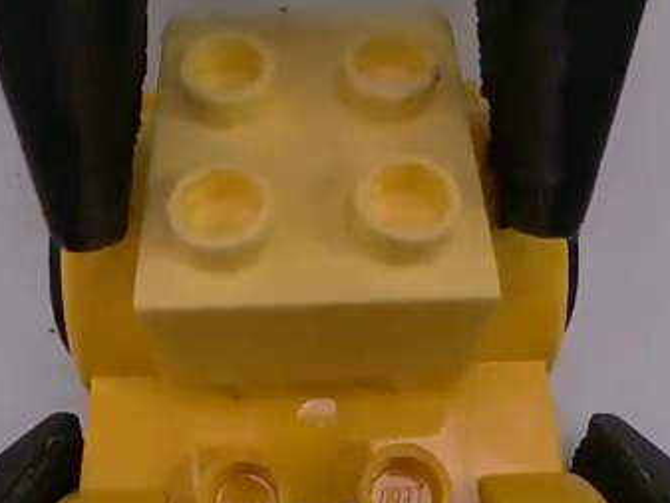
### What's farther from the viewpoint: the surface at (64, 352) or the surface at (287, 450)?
The surface at (64, 352)

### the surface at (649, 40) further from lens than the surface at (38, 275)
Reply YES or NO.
YES

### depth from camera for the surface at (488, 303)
72 mm

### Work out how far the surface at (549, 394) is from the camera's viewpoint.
91 mm

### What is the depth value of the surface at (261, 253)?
72 mm

